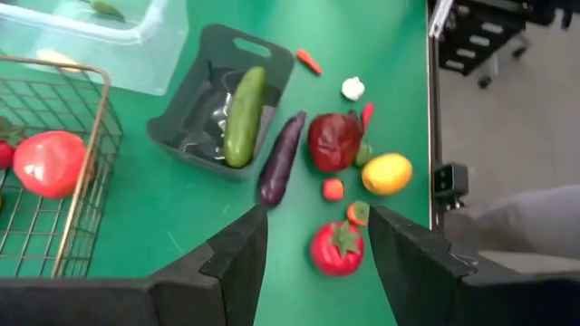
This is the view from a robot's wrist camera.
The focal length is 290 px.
If a grasp were aimed at the exact centre of this view, on which side of the dark tray at (186, 130) would the gripper close, right or left?
=> right
If someone blew on the dark tray at (186, 130) from the side facing the middle of the photo, which way would it drift in the image, left or right?
=> left
